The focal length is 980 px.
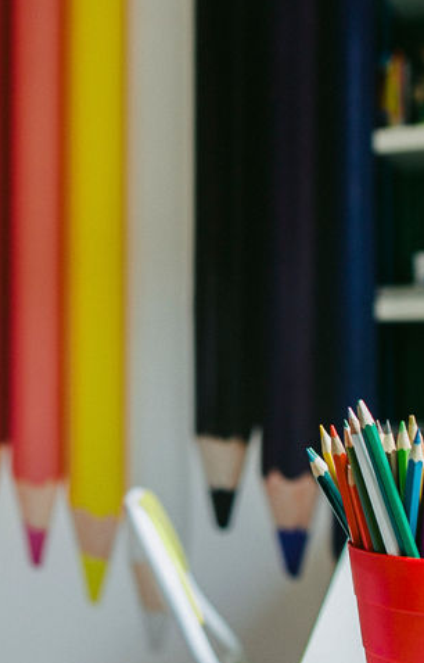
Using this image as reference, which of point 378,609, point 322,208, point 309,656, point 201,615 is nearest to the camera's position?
point 378,609

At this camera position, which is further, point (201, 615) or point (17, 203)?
point (17, 203)

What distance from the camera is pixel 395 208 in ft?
7.30

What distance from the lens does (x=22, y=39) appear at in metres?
2.50

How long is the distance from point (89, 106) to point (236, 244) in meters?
0.54

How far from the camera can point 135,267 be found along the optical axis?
7.93 ft

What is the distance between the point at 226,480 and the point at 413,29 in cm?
109

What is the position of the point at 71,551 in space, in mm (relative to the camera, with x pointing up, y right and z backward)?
(-560, -359, -2470)

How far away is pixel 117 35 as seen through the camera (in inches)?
95.9

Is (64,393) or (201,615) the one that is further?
(64,393)

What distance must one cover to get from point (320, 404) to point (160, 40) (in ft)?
3.18

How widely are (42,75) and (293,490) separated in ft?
3.97

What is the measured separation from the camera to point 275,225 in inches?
87.7

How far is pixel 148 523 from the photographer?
1229 mm

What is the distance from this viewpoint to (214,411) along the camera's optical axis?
7.55 feet

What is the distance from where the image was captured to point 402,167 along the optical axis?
2.18m

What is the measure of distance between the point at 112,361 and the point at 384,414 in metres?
0.68

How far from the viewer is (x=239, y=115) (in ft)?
7.40

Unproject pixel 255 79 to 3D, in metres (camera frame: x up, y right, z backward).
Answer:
(0.57, 0.10, -2.26)

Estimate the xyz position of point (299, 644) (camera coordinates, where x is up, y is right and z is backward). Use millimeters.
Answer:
(-718, 199, -2275)

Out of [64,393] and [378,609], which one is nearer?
[378,609]

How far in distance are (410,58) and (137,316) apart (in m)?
0.86

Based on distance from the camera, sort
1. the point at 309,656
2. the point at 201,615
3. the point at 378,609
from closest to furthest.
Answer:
the point at 378,609, the point at 309,656, the point at 201,615
